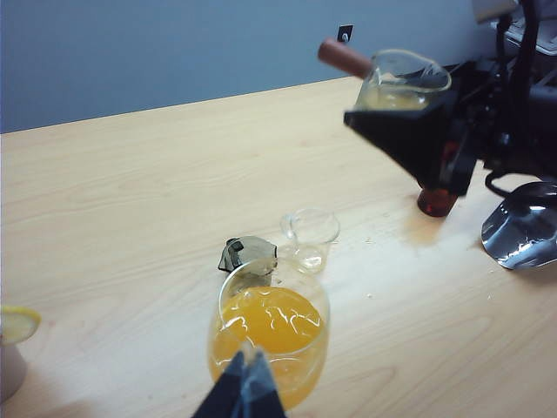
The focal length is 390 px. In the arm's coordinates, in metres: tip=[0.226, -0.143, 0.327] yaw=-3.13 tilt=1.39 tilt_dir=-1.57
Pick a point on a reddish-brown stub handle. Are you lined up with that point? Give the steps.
Reddish-brown stub handle: at (333, 52)
Spot straight below the gripper: below the picture
Gap right in the picture ≈ 0.045 m
Gap up in the picture ≈ 0.275 m
Picture right, in the arm's axes = (cos(yaw), sin(yaw)) = (cos(-3.13), sin(-3.13)) = (-1.000, -0.012)
Picture up, in the arm's axes = (-sin(yaw), cos(yaw)) = (0.012, -1.000)
Move = gap right × picture right + gap up × picture up = 0.045 × (-1.000, -0.012) + 0.275 × (0.012, -1.000) = (-0.042, -0.276) m
Target = tip + move = (0.226, -0.143) + (-0.042, -0.276) = (0.184, -0.419) m
Distance to move = √((-0.042)² + (-0.276)²) = 0.279 m
Lined up (within 0.02 m)? 0.279 ≥ 0.02, so no
